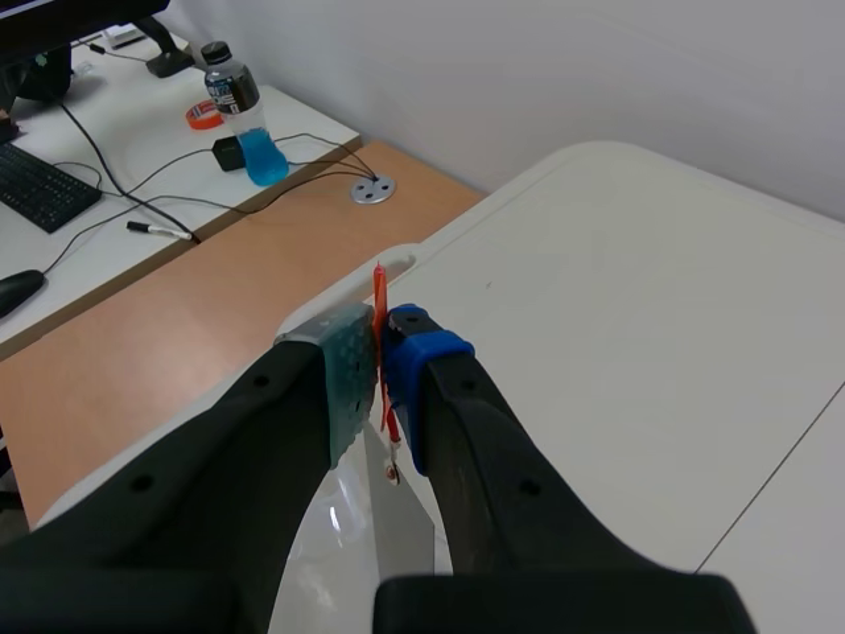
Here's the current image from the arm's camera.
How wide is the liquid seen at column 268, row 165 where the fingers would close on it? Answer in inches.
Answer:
Width-wise, the liquid seen at column 268, row 165 comes in at 2.4in.
